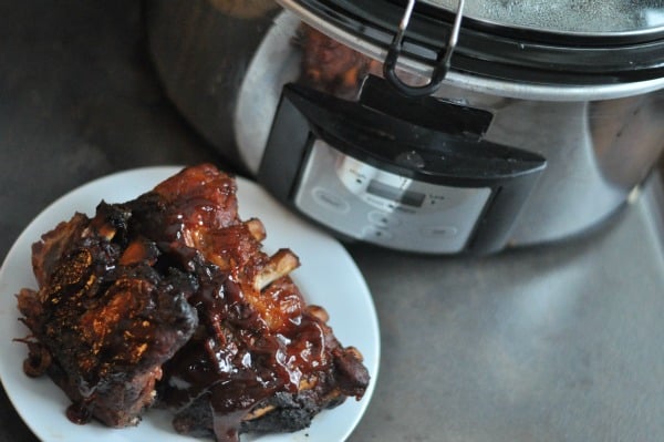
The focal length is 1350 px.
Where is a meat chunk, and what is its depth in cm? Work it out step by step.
Position in the image: (104, 318)
Edges: (84, 216), (122, 424)
Size in pixels = sqrt((122 - 84)^2 + (424 - 216)^2) = 211 px
Real size ≈ 12.0 cm
Distance from the camera = focal length * real size / size in pixels = 1350 * 12.0 / 211 = 76.8 cm
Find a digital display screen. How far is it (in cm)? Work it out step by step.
Position in the image: (395, 194)
Edges: (366, 187), (423, 202)
Size in pixels = sqrt((423 - 366)^2 + (202 - 187)^2) = 59 px
Real size ≈ 3.7 cm
Distance from the camera = focal length * real size / size in pixels = 1350 * 3.7 / 59 = 84.7 cm
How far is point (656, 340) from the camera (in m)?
0.952
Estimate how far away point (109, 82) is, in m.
0.975
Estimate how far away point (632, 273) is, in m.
0.981
